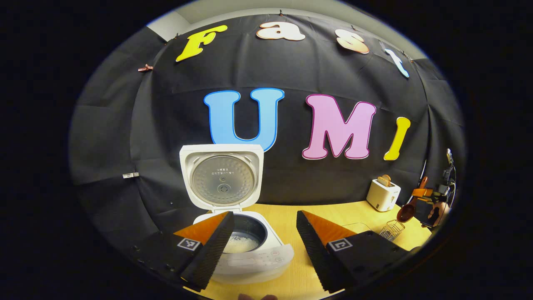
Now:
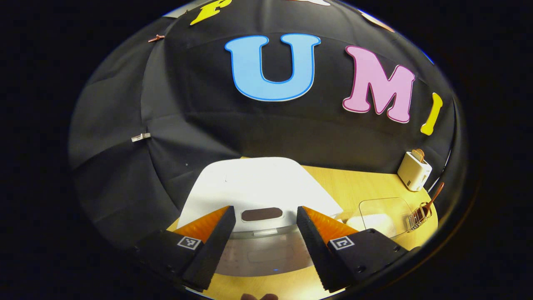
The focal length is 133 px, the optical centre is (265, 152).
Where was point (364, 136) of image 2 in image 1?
[325, 176]
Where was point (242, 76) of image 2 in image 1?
[218, 133]
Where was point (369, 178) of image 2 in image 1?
[338, 209]
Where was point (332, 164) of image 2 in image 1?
[300, 202]
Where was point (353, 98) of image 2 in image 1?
[311, 147]
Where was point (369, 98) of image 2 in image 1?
[326, 145]
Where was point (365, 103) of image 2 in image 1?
[323, 150]
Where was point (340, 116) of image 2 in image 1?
[302, 164]
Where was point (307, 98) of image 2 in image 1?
[272, 151]
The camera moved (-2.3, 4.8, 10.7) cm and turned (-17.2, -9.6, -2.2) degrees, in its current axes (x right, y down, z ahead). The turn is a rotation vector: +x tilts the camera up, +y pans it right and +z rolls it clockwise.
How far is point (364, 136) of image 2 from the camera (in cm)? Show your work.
Match in image 1: (325, 176)
Lens distortion: too large to triangulate
Estimated depth ≈ 43.1 cm
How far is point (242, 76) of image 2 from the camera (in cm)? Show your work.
Match in image 1: (218, 133)
Lens distortion: too large to triangulate
Estimated depth ≈ 40.4 cm
